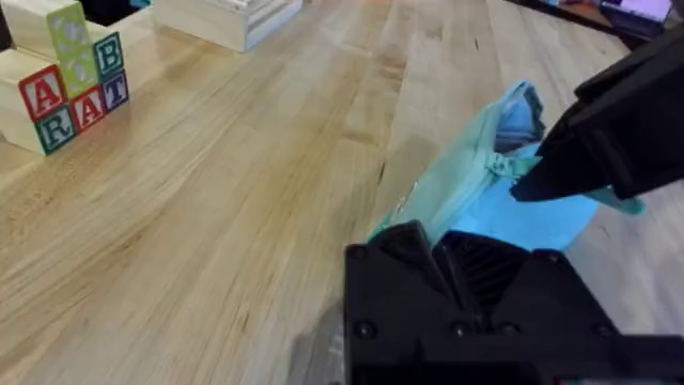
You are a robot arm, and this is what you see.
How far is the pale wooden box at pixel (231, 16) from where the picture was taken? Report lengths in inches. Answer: 16.3
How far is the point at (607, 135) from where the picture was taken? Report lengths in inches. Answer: 5.9
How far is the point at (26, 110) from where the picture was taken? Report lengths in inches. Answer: 9.6
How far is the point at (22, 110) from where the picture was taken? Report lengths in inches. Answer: 9.6
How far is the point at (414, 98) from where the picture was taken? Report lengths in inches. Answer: 17.7
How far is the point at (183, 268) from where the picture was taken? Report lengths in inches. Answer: 9.3
